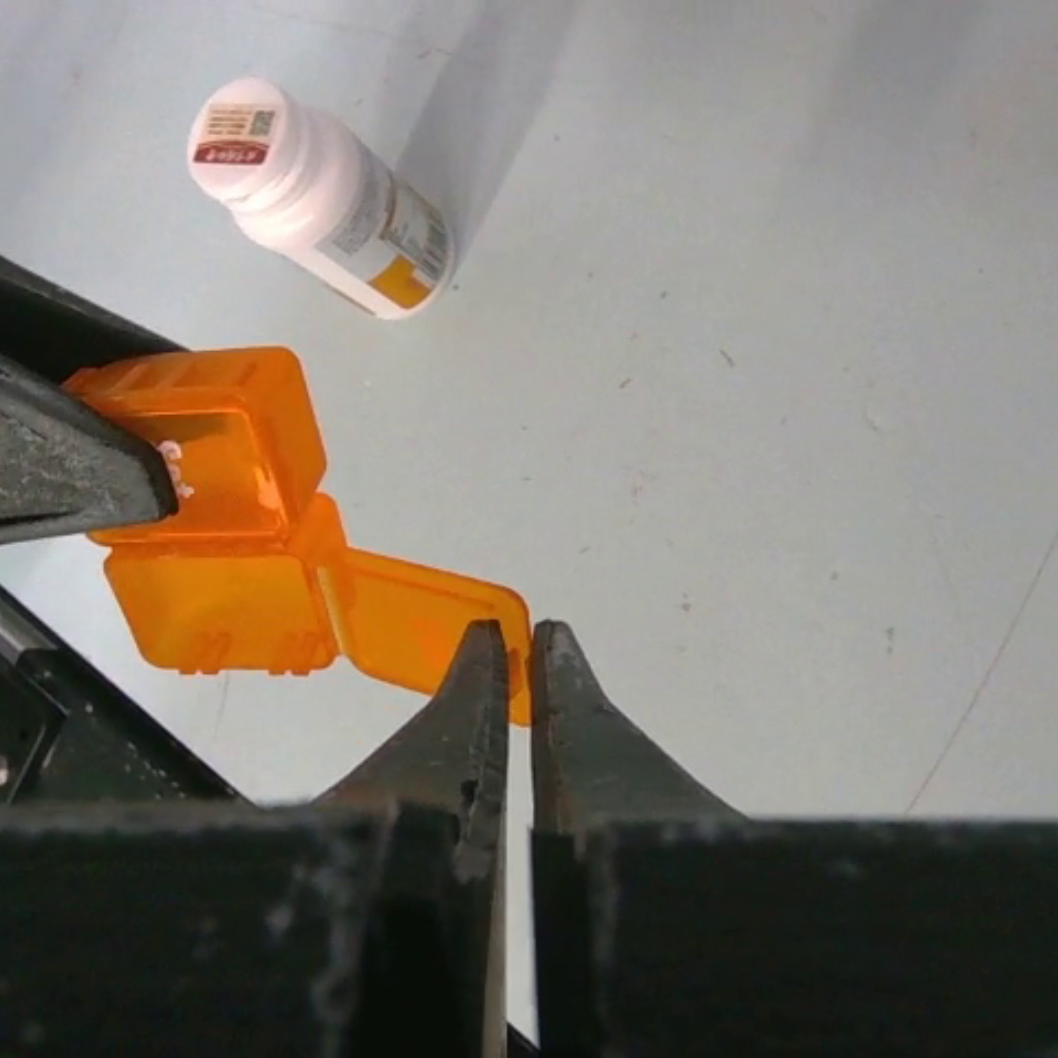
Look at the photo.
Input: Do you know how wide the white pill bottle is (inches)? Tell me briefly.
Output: Looks like 1.8 inches.
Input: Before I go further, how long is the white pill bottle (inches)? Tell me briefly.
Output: Probably 4.2 inches.
